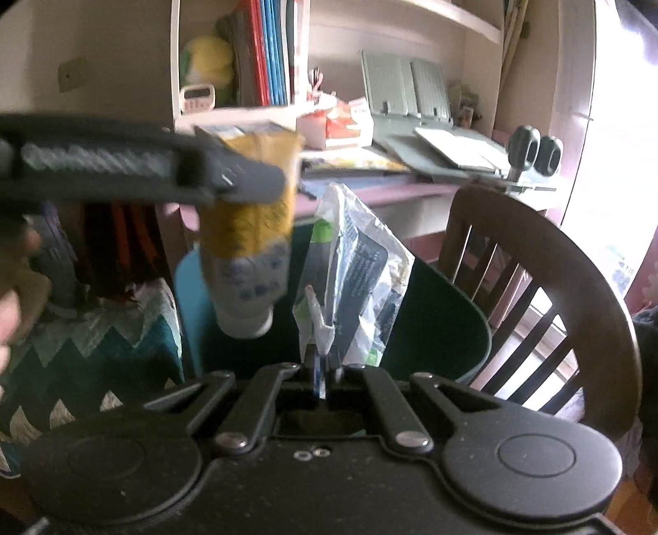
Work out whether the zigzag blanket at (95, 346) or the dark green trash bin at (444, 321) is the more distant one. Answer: The zigzag blanket.
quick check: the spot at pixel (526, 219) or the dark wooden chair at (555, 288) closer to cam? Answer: The dark wooden chair at (555, 288).
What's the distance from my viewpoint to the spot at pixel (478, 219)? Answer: 42.9cm.
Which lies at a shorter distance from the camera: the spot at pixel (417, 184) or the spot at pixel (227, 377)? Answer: The spot at pixel (227, 377).
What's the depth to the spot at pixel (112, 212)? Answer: 64.6cm.
